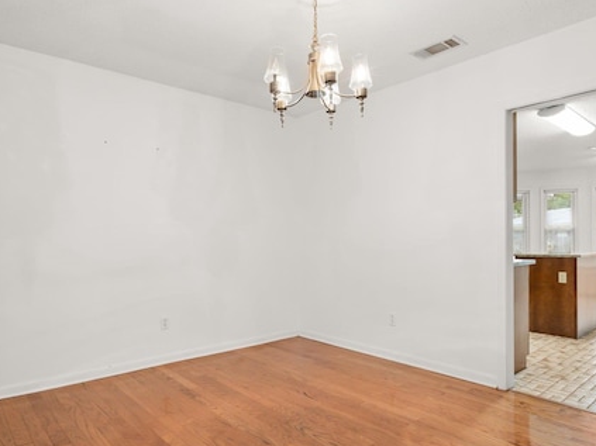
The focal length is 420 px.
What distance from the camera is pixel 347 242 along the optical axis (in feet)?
15.2

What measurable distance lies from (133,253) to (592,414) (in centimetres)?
380

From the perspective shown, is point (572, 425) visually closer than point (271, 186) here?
Yes

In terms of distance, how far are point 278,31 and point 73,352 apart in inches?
120

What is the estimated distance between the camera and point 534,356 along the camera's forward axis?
4.21 m

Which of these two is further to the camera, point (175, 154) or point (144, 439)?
point (175, 154)

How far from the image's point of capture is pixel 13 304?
322cm

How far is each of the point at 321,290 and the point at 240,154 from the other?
1.82 metres

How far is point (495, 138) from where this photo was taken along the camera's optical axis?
11.2 ft

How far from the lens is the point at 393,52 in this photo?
3.47 meters

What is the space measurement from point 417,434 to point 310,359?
1.72 m

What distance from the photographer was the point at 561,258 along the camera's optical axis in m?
4.98

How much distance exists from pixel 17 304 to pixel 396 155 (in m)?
3.50

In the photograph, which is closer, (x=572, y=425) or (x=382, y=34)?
(x=572, y=425)

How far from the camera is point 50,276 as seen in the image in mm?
3399

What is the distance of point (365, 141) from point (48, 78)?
2.92 m

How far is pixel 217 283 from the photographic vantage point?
14.7ft

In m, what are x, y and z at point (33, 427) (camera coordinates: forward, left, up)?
(2.65, 1.71, -1.32)

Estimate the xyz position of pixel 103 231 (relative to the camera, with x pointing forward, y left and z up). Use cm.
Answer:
(371, 172, -8)

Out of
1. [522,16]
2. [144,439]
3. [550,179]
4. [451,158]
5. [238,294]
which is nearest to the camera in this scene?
[144,439]

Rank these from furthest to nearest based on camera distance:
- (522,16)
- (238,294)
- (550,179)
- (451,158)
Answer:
1. (550,179)
2. (238,294)
3. (451,158)
4. (522,16)

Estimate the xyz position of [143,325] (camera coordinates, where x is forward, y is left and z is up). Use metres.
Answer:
(3.90, 1.45, -0.97)

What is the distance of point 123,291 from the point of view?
380 centimetres
